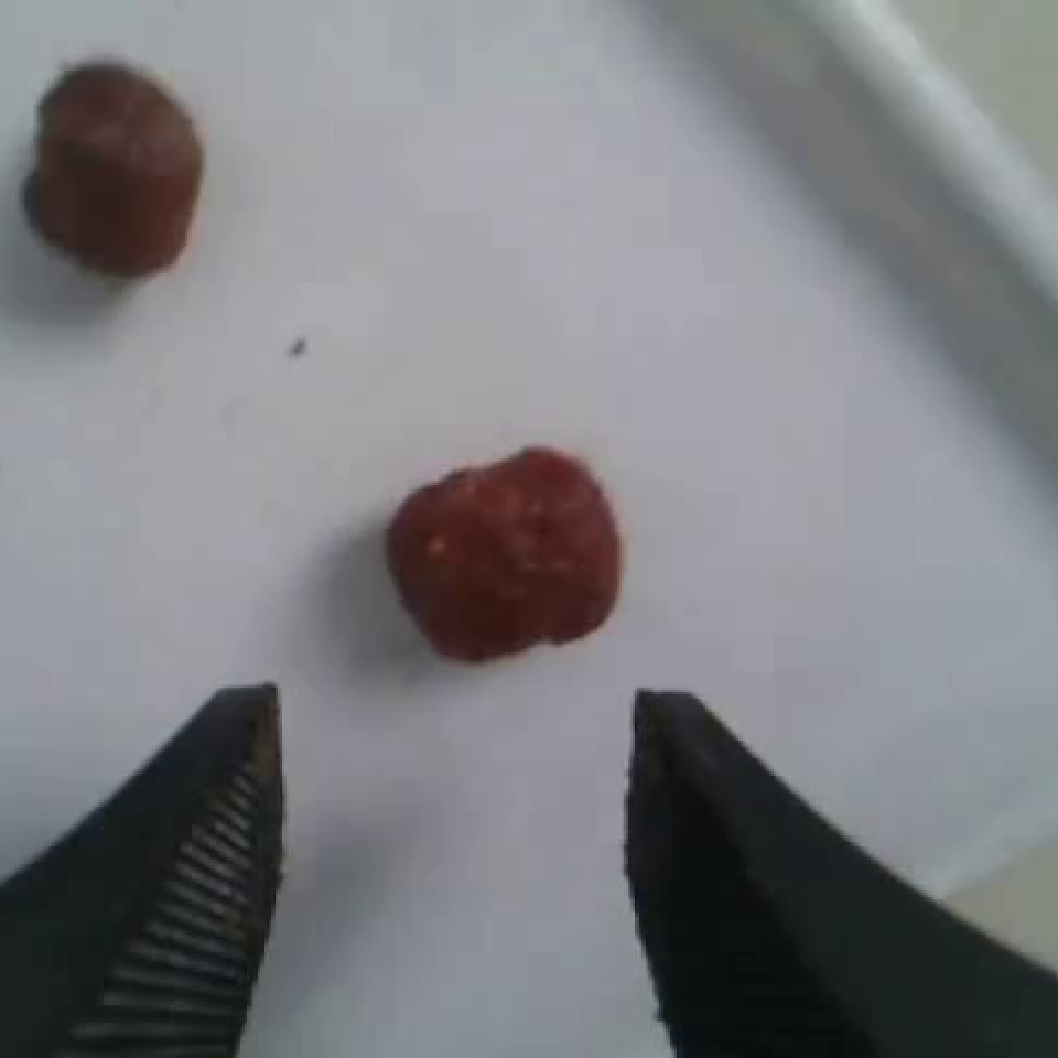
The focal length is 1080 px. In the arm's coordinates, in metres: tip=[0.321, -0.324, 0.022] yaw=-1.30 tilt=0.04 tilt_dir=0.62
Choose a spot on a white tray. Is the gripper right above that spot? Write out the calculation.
White tray: pixel (56, 512)
Where the gripper would land: (467, 684)
Offset right in the image ≈ -0.056 m
Offset up in the image ≈ 0.016 m
Image right, in the arm's axes = (cos(yaw), sin(yaw)) = (cos(-1.30), sin(-1.30)) = (0.267, -0.964)
Image up, in the arm's axes = (-sin(yaw), cos(yaw)) = (0.964, 0.267)
Move = offset right × image right + offset up × image up = -0.056 × (0.267, -0.964) + 0.016 × (0.964, 0.267) = (0.000, 0.058) m
Target = tip + move = (0.321, -0.324) + (0.000, 0.058) = (0.321, -0.266) m
Distance to move = √(0.000² + 0.058²) = 0.058 m
Lined up (within 0.02 m)? 0.058 ≥ 0.02, so no
